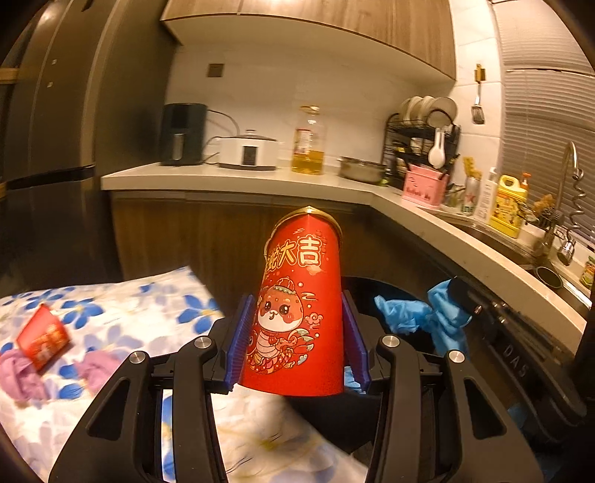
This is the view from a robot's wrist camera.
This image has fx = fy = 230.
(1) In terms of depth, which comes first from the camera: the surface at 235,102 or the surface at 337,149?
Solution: The surface at 235,102
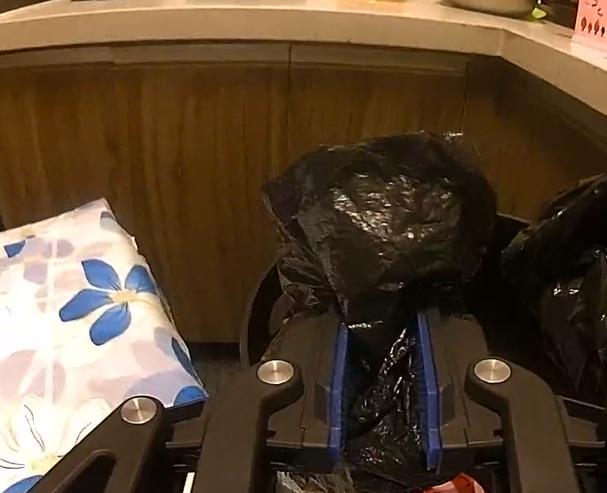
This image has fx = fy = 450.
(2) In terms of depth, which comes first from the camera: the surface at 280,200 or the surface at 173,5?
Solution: The surface at 280,200
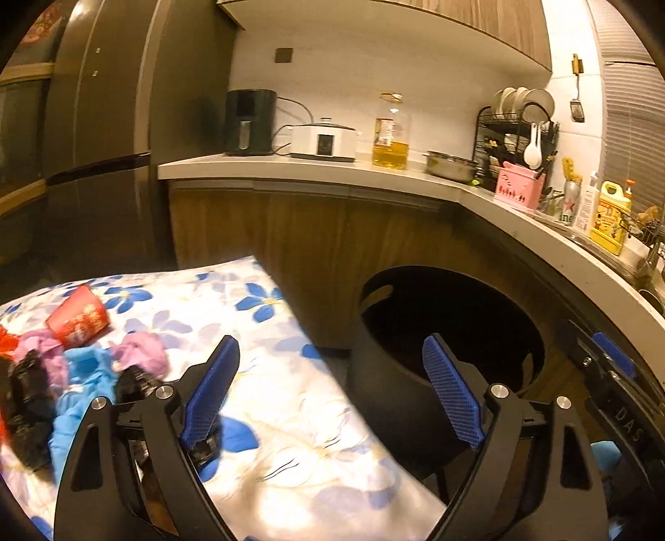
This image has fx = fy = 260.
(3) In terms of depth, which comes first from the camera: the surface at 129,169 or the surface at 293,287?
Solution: The surface at 129,169
